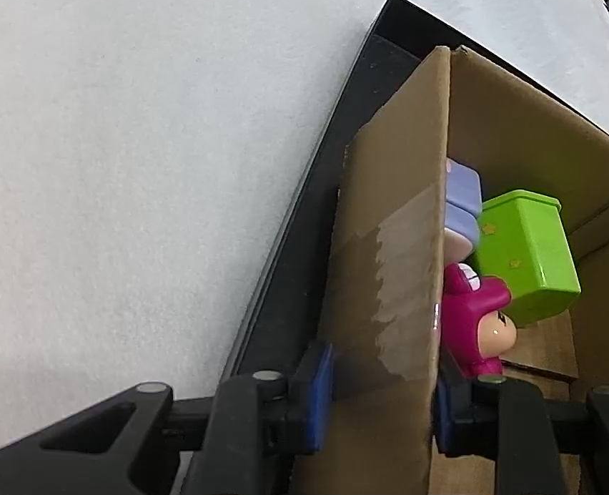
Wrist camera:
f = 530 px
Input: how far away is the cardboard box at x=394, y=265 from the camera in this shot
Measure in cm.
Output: 15.1
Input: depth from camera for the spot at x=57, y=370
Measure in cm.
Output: 17.8
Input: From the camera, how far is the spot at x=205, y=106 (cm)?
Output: 25.0
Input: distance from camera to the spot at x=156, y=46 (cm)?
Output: 25.2
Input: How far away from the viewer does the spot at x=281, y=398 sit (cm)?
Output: 10.3
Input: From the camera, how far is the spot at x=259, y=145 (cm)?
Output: 25.3
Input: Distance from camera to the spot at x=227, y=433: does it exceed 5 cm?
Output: Yes
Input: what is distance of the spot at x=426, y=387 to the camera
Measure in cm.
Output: 11.5
